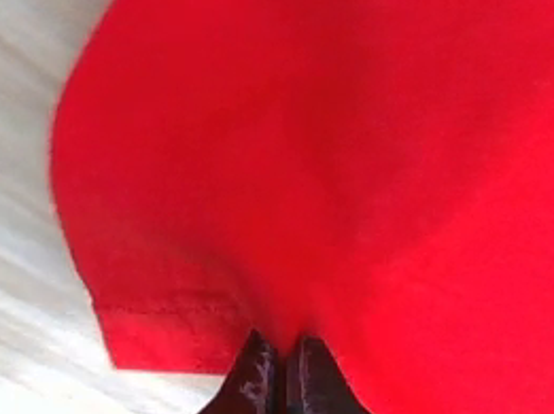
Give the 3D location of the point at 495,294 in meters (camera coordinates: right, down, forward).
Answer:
(0.045, 0.018, 0.170)

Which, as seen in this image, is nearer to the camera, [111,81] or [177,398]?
[111,81]

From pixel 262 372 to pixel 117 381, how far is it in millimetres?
52

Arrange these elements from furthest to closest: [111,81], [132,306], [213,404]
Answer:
[132,306]
[111,81]
[213,404]

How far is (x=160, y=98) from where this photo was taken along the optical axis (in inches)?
5.42

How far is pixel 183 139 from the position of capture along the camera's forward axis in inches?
5.56

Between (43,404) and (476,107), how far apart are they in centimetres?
10.2

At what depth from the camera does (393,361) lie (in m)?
0.175

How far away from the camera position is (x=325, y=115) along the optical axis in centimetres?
14.5

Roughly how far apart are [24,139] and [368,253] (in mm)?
66

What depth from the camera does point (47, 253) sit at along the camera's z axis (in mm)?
150

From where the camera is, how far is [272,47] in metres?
0.137

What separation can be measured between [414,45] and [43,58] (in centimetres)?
6.0

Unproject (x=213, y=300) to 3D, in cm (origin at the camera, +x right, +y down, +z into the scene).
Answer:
(-1.2, 1.8, 15.7)

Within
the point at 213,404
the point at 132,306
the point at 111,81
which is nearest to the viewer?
the point at 213,404

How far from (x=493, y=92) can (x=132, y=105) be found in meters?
0.062

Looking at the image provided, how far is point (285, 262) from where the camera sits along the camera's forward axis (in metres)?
0.156

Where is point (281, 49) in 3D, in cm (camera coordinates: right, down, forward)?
(0.1, -2.5, 13.7)

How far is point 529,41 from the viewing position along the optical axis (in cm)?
14.1

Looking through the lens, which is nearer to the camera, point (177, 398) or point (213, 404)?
point (213, 404)

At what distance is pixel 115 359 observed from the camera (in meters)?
0.162
